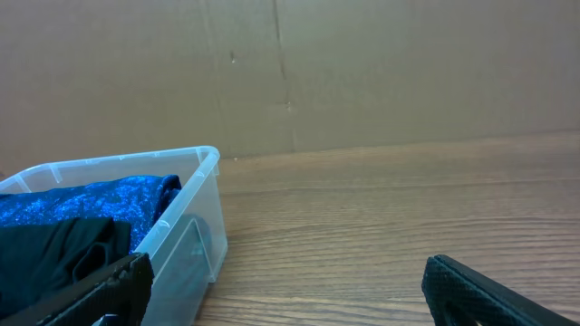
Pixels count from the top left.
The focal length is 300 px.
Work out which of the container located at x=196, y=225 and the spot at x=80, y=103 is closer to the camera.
the container located at x=196, y=225

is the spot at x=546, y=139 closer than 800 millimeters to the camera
yes

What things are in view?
A clear plastic bin, blue fabric, black fabric, a wood-grain surface, a plain wall and two dark gripper tips.

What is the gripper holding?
Nothing

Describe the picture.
A clear plastic bin with blue and black fabric in it sits on a wood-grain surface in front of a plain wall, with dark gripper tips at the bottom edge.

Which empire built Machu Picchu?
The Inca Empire built Machu Picchu.

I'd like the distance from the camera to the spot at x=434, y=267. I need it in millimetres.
about 90 millimeters

